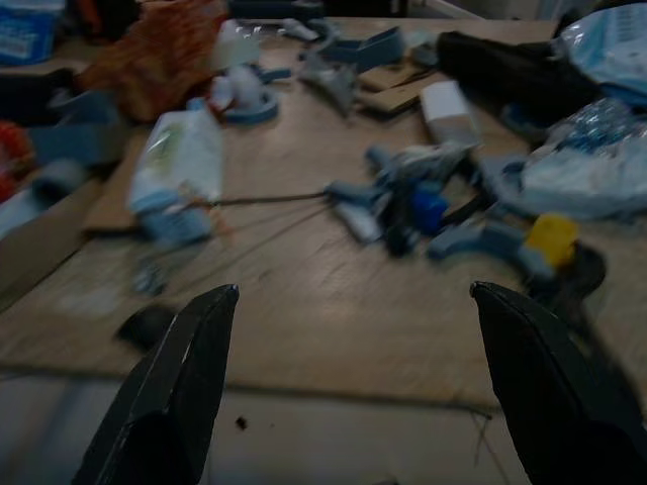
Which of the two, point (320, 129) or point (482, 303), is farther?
point (320, 129)

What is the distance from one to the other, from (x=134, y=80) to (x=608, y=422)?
439 mm

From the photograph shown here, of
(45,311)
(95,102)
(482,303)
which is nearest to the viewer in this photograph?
(482,303)

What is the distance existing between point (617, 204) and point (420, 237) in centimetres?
14.3

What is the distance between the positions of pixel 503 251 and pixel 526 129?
193 mm

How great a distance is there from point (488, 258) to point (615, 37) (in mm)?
266

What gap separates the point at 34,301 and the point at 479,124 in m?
0.399

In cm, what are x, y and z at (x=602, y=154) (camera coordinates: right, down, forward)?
(20.7, -6.4, 30.5)

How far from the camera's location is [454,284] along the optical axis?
0.785 feet

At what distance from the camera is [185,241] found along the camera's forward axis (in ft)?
0.908

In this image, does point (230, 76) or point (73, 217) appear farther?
point (230, 76)

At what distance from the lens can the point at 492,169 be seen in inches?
12.17

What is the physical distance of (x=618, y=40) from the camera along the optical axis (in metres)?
0.363

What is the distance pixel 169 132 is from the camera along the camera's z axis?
0.338 meters

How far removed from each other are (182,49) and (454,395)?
0.373m

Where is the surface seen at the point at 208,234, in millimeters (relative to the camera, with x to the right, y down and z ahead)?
(-77, -3, 279)

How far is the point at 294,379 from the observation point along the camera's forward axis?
196 millimetres

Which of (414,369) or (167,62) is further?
(167,62)

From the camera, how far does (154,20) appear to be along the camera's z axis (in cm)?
38.0

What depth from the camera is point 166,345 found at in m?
0.078

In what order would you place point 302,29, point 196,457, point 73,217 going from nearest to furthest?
point 196,457
point 73,217
point 302,29

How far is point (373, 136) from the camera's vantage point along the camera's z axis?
1.262 ft

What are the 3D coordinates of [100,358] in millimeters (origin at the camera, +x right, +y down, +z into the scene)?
(-113, 60, 210)
